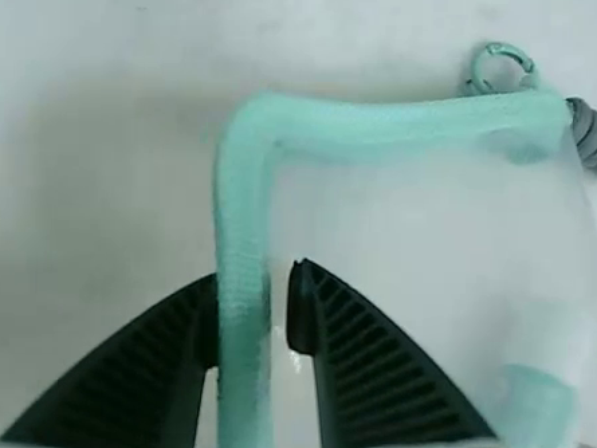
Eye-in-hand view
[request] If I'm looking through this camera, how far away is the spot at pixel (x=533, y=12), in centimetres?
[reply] 21.6
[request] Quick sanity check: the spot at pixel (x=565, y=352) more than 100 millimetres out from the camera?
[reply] yep
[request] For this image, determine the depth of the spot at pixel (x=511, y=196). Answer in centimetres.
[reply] 19.4
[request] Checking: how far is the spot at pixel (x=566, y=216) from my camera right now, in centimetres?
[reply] 21.8
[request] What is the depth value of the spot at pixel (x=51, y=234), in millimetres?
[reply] 165
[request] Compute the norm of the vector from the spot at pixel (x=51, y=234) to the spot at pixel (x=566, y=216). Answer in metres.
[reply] 0.171
